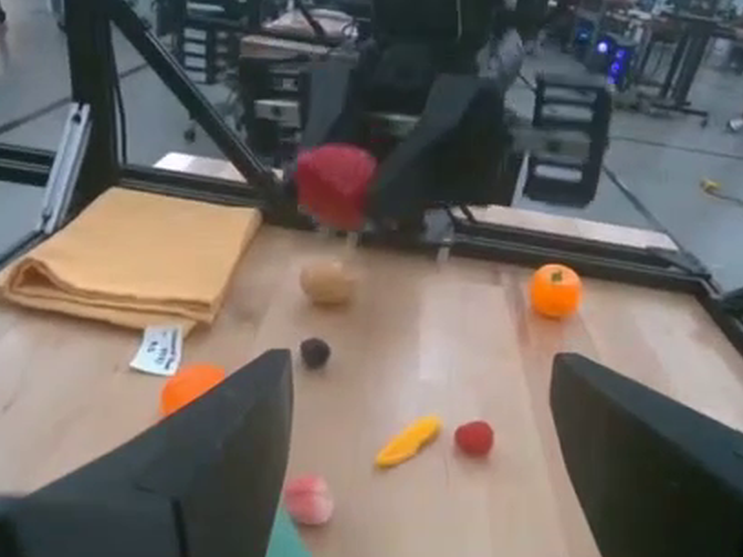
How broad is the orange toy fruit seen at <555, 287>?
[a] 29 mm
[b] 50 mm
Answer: [b] 50 mm
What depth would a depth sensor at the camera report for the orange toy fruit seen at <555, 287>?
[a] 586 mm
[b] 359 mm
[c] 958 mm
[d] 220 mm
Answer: [a] 586 mm
